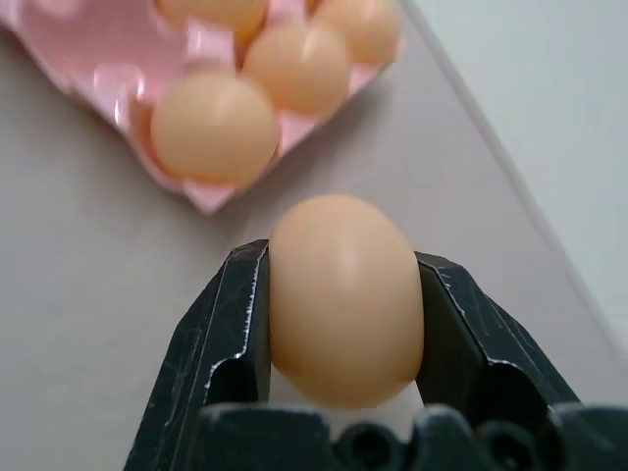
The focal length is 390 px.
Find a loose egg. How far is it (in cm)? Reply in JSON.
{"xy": [343, 294], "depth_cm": 7.5}
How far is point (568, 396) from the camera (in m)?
0.06
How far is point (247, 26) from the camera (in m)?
0.15
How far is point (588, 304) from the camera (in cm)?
20.1
